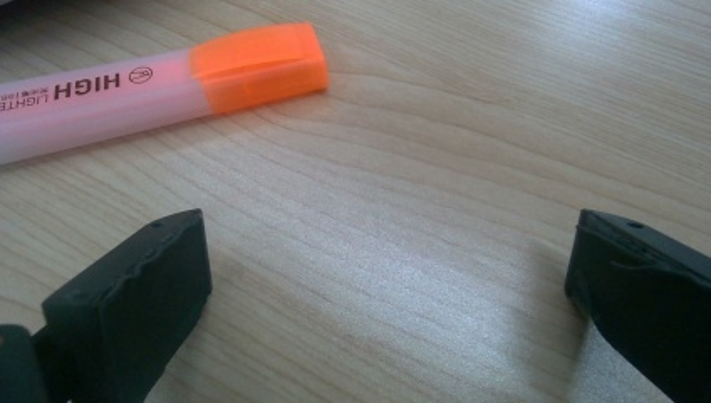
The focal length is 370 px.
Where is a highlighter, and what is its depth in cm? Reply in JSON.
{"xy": [74, 108], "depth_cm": 10.6}
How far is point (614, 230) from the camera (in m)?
0.071
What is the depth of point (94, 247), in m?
0.102
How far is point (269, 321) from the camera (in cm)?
9.3
